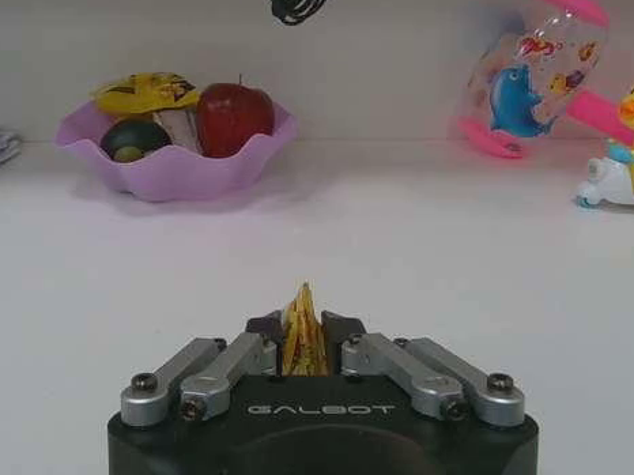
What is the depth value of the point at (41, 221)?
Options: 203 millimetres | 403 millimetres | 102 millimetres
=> 403 millimetres
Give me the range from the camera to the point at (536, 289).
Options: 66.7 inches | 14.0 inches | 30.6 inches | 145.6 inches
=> 14.0 inches
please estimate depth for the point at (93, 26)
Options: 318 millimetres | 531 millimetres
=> 531 millimetres
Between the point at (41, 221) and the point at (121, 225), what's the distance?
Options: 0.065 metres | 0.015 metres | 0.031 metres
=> 0.065 metres
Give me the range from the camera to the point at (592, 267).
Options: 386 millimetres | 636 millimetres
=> 386 millimetres
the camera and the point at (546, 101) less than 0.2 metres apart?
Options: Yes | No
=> No
